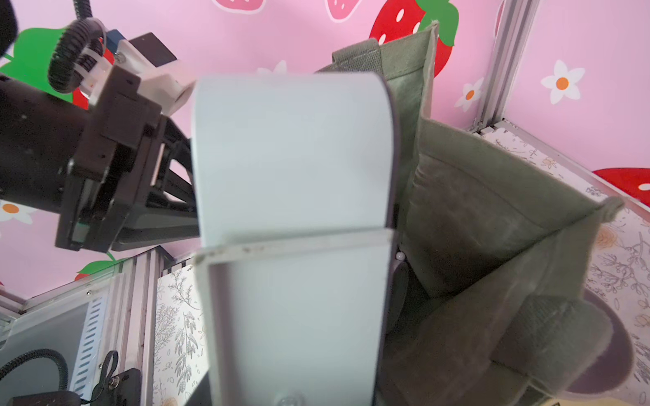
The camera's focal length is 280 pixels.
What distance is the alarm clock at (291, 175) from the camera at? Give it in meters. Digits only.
0.056
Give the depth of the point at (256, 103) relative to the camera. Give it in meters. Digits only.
0.055
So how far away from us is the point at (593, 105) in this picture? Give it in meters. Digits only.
0.463
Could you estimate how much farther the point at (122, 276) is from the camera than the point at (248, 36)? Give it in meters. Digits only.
0.123
